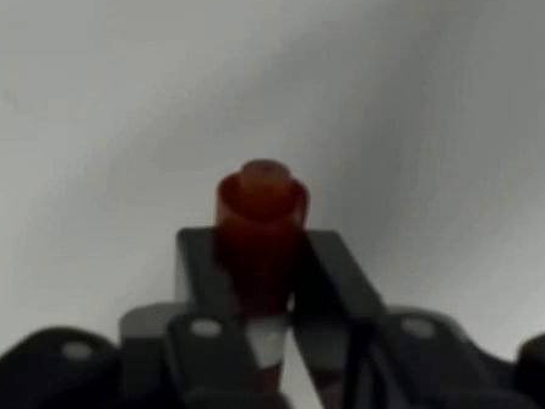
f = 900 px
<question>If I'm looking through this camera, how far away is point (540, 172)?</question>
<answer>37.1 centimetres.</answer>
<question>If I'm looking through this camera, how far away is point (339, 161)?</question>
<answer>33.3 centimetres.</answer>
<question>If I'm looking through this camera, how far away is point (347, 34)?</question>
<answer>31.8 centimetres.</answer>
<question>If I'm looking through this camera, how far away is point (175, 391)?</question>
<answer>11.7 centimetres.</answer>
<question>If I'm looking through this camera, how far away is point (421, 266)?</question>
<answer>36.3 centimetres.</answer>
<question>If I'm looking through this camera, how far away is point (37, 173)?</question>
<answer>28.8 centimetres.</answer>
